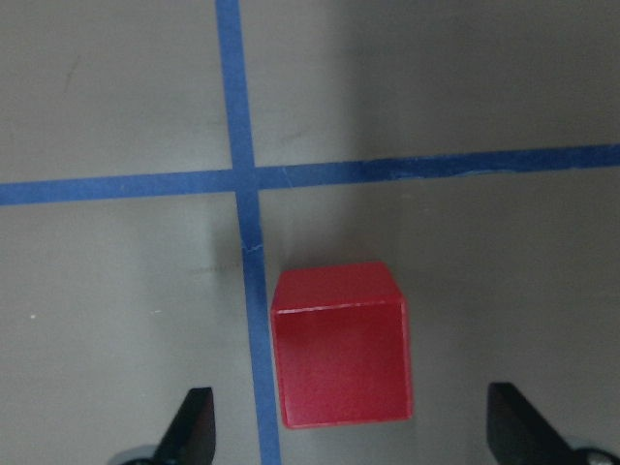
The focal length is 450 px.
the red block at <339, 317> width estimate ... 5 centimeters.
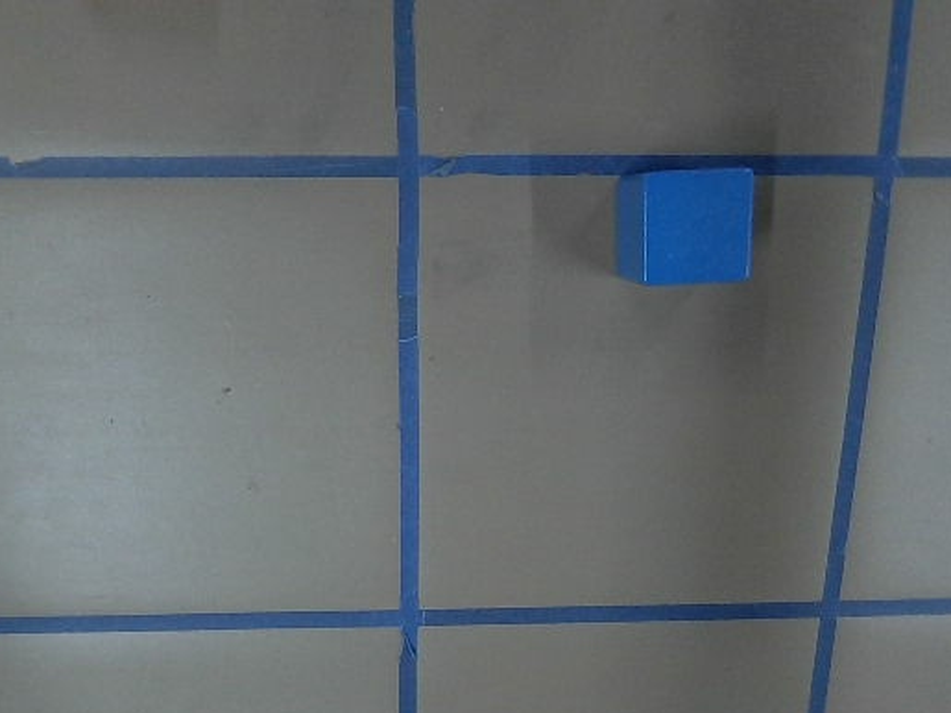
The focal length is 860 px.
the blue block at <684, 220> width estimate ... 6 centimeters.
